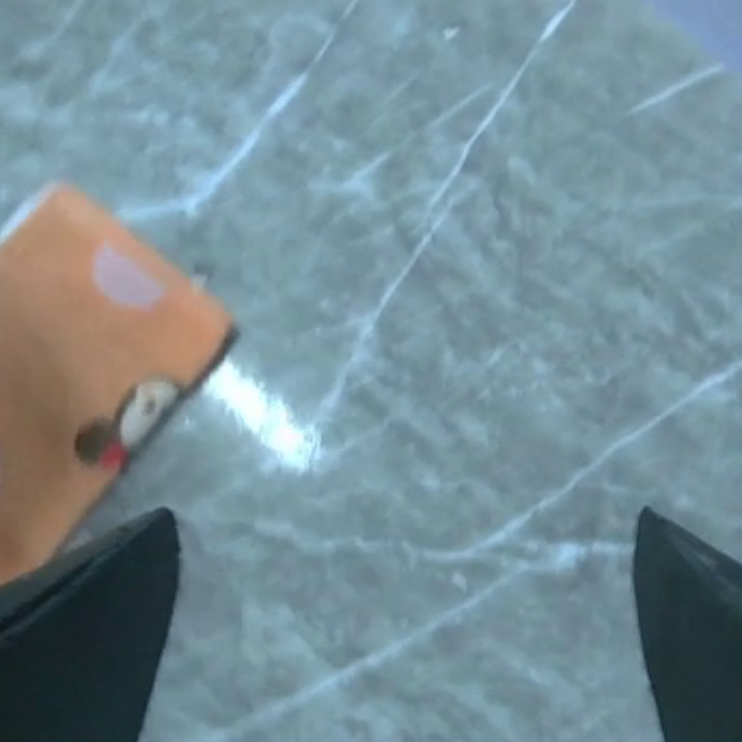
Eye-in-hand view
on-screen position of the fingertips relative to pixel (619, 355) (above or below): Below.
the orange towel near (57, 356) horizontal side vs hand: Left.
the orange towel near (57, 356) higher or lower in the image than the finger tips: Higher.
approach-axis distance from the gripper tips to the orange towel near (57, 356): 21 centimeters.
